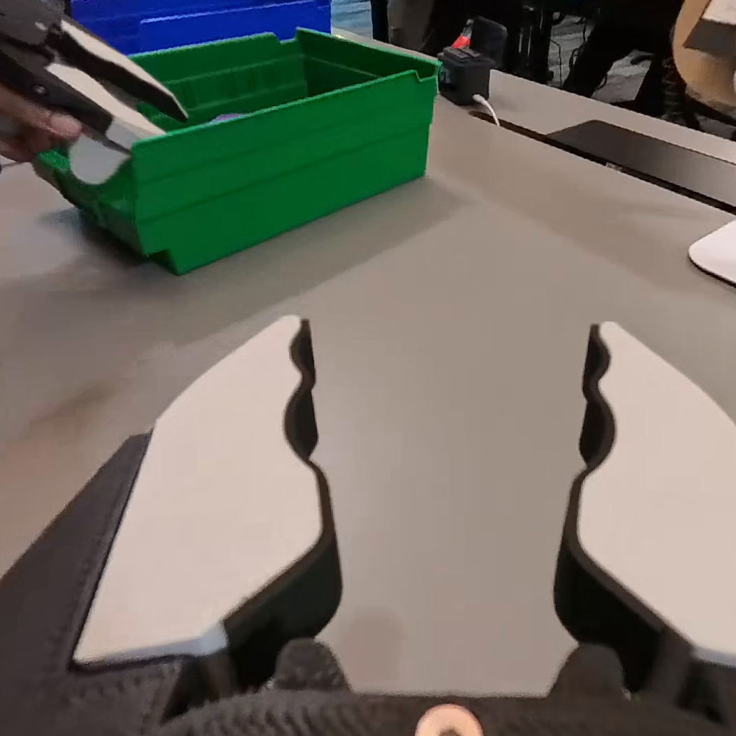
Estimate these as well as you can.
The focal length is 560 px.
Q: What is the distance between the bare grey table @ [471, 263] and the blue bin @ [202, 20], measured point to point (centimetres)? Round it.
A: Roughly 53cm.
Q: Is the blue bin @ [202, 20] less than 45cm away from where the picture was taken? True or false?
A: False.
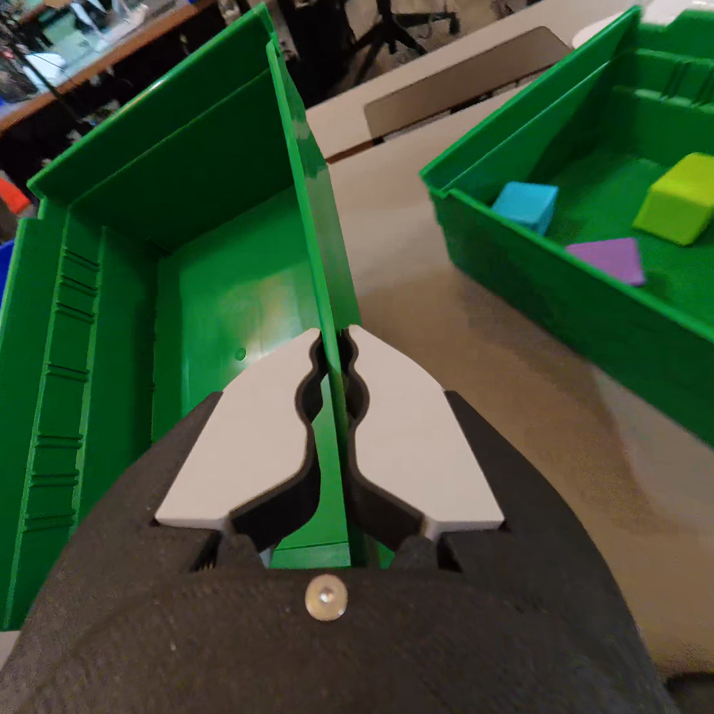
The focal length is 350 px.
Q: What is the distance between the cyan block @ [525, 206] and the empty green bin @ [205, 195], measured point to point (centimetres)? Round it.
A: Roughly 26cm.
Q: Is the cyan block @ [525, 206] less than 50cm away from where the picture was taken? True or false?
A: True.
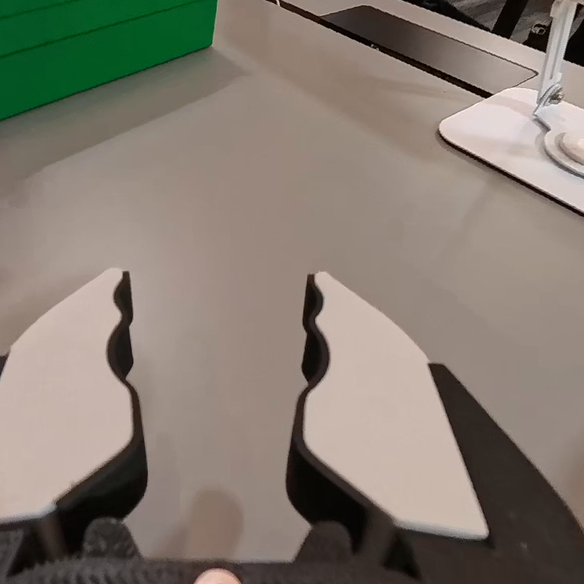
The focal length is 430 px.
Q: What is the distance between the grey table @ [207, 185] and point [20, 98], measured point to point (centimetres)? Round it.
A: Roughly 19cm.
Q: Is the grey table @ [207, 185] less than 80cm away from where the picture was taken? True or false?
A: True.
